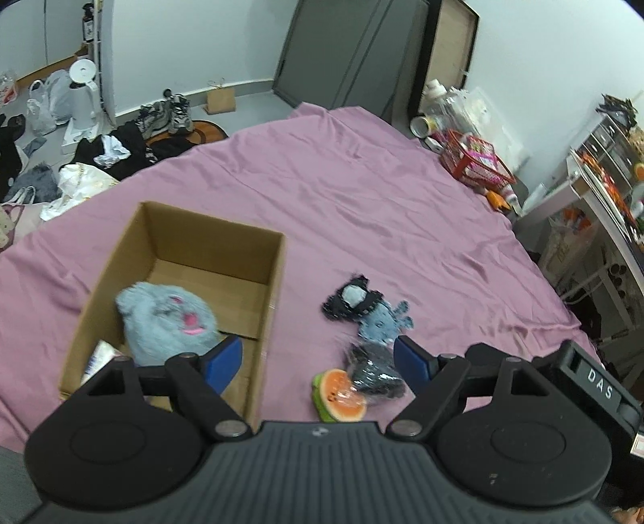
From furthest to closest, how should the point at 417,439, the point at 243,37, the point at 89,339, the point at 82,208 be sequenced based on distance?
the point at 243,37, the point at 82,208, the point at 89,339, the point at 417,439

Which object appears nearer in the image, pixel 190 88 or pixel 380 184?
pixel 380 184

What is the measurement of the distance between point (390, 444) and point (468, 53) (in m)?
1.149

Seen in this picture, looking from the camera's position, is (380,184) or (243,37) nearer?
(380,184)

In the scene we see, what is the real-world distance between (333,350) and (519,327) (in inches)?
12.27

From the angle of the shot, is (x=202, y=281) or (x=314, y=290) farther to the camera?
(x=314, y=290)

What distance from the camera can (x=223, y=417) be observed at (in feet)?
0.206

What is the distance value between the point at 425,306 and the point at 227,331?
249 millimetres

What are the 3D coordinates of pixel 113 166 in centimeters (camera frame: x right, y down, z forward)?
(-58.5, -29.1, 67.1)

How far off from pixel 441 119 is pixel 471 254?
472 millimetres

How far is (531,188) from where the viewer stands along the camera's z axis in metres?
0.840

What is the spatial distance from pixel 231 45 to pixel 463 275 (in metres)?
1.364

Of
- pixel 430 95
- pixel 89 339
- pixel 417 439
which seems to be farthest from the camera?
pixel 430 95

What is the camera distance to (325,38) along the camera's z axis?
109.7 cm

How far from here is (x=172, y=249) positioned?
0.299 meters

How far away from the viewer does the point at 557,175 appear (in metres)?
0.719

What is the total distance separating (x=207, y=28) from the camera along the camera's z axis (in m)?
0.895

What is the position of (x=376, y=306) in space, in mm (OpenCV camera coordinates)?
(66, 43, 338)

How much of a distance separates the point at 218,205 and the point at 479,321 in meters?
0.399

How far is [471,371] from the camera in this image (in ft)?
0.282

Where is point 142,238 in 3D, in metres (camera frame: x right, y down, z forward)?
(-0.176, -0.030, 0.262)

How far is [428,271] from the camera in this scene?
0.416 meters

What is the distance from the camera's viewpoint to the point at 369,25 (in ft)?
3.055
